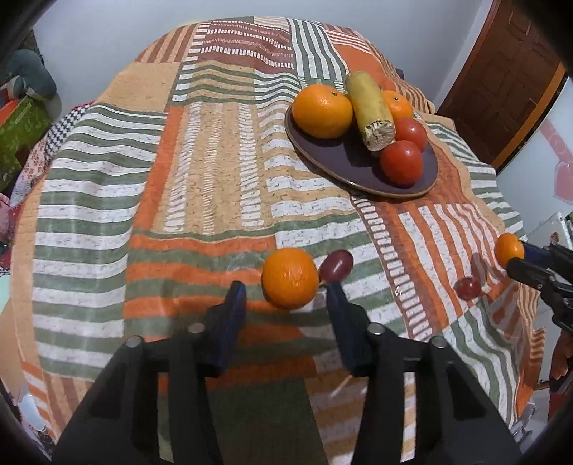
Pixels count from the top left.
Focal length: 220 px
(1) Guess how far the point at (177, 90) is from the lens. [cm]
Solution: The camera is separated from the point at (177, 90) by 23.2 centimeters.
(2) Can you tell if the point at (153, 209) is more than 39 centimeters away from the camera? (yes/no)
Solution: No.
(3) Which is farther away in this picture, the point at (458, 123) or the point at (244, 267)?
Solution: Of the point at (458, 123) and the point at (244, 267), the more remote from the camera is the point at (458, 123).
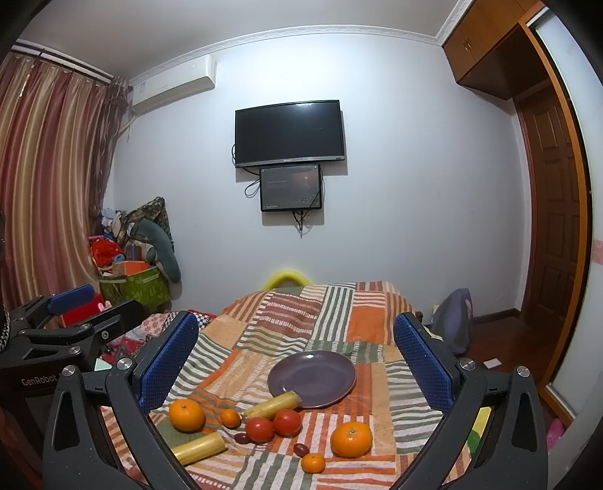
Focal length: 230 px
(4) Guess how far the point at (125, 267) is from the lens. [cm]
Solution: The camera is separated from the point at (125, 267) by 125.3 centimeters.
(5) Can you tell if the point at (202, 286) is more than 73 centimeters away from the camera? (yes/no)
Solution: Yes.
